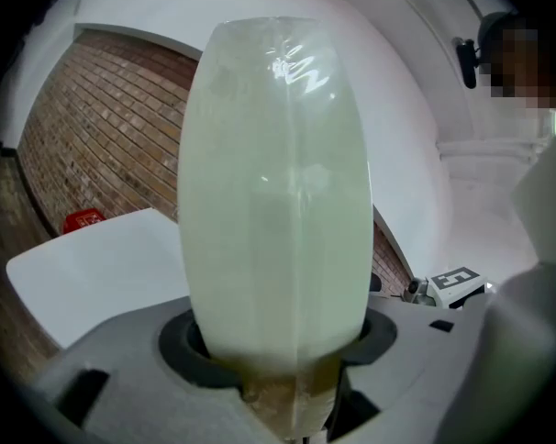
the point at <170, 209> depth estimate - 54 centimetres
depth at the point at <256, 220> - 6 centimetres
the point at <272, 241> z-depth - 6 centimetres
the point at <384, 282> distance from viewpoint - 119 centimetres
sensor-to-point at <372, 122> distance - 59 centimetres
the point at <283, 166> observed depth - 6 centimetres
